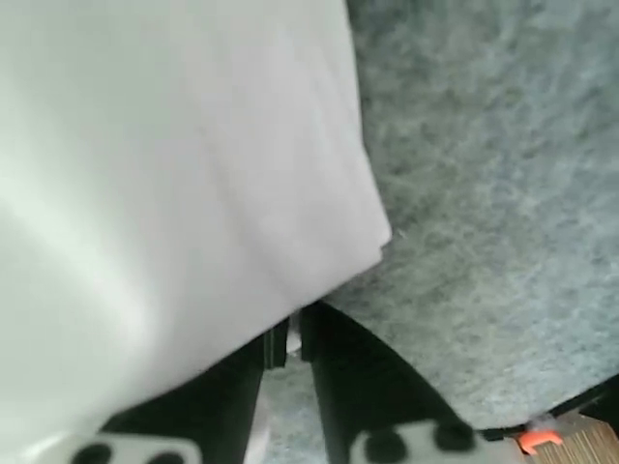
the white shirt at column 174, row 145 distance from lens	8 centimeters
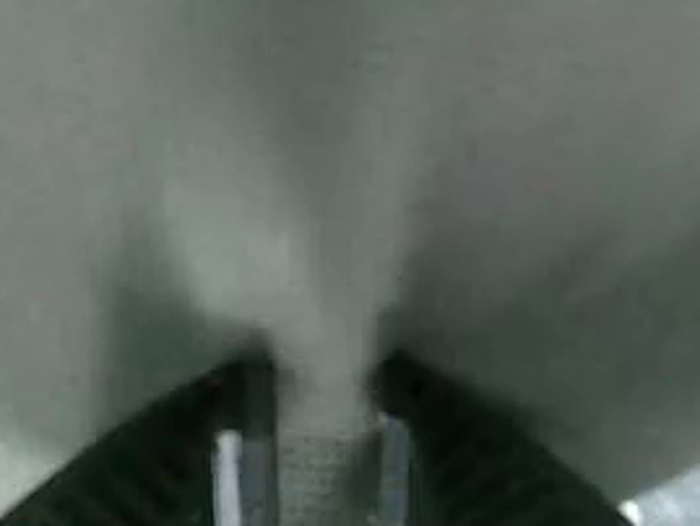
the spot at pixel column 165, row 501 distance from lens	10 centimeters
